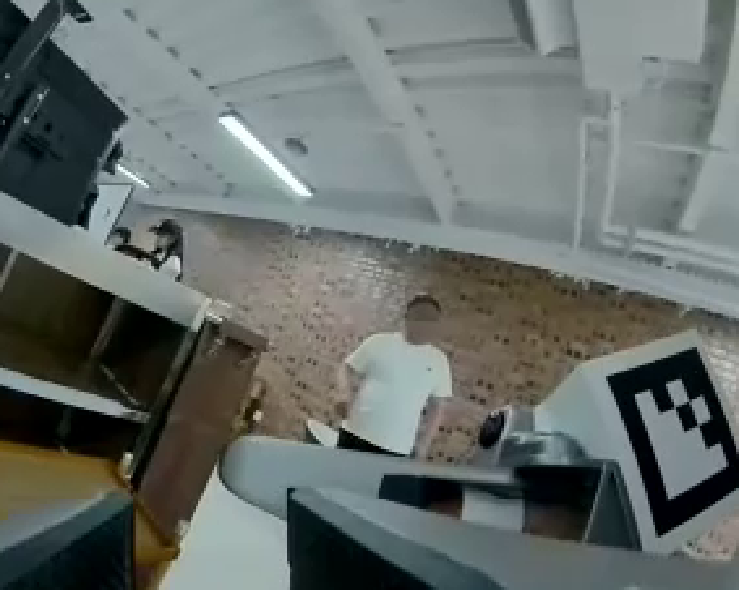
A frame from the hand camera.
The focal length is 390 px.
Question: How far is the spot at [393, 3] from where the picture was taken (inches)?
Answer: 76.1 inches

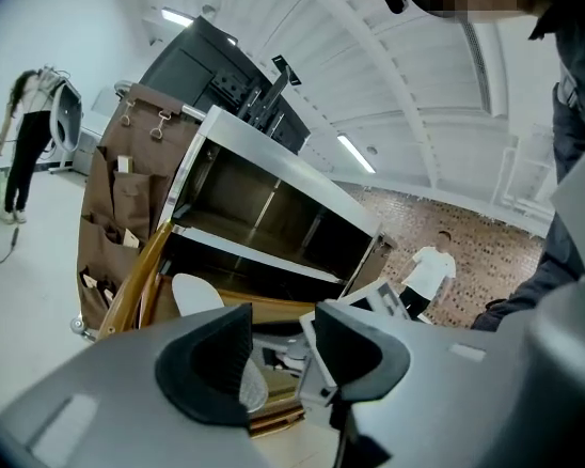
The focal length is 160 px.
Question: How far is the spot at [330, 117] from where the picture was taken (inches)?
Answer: 103.6 inches

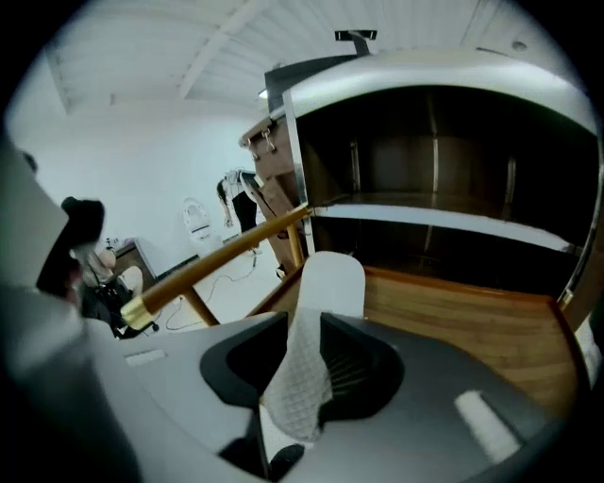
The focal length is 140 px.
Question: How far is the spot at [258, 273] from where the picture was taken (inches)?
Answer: 73.0 inches

